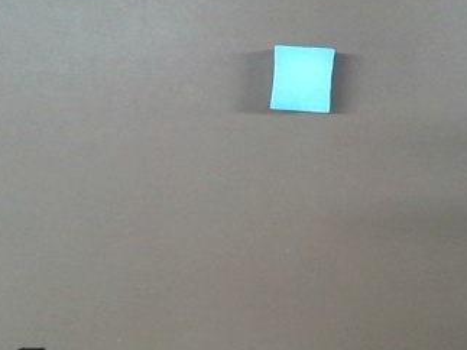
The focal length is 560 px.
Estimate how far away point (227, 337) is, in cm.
66.0
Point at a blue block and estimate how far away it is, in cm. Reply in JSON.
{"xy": [304, 70], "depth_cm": 54.4}
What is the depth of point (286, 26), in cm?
59.7
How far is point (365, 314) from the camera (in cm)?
64.2
